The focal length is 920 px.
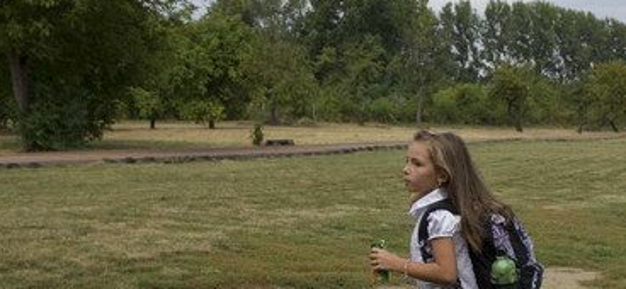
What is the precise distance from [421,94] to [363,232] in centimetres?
6363

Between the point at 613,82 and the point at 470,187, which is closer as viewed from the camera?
the point at 470,187

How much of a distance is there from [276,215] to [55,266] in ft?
17.0

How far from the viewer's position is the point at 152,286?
8416 millimetres

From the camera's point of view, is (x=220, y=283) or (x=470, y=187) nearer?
(x=470, y=187)

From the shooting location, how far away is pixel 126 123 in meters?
74.1

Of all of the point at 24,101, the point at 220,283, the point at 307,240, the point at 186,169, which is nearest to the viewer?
the point at 220,283

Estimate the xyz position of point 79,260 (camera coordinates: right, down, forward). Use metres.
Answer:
(-2.33, 1.18, 9.47)

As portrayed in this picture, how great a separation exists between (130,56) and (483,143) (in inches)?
777

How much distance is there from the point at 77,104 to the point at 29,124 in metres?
1.89

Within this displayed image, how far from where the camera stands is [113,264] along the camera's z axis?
9.36 m

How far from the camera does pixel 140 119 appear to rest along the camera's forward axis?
77.6 m

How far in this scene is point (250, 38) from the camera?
64.4 m

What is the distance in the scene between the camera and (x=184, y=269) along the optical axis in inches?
362

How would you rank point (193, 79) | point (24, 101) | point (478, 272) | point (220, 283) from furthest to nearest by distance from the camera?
point (193, 79) → point (24, 101) → point (220, 283) → point (478, 272)

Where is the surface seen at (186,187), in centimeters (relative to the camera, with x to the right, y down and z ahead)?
(-239, 84, 1781)

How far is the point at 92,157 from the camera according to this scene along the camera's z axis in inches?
1027

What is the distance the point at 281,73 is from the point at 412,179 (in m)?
57.4

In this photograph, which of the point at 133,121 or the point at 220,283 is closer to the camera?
the point at 220,283

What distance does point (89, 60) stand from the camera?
31780 mm

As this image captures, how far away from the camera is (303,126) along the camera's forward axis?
215 feet

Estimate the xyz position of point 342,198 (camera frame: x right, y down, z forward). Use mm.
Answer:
(549, 979, 16778)

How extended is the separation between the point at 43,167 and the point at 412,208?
64.7ft
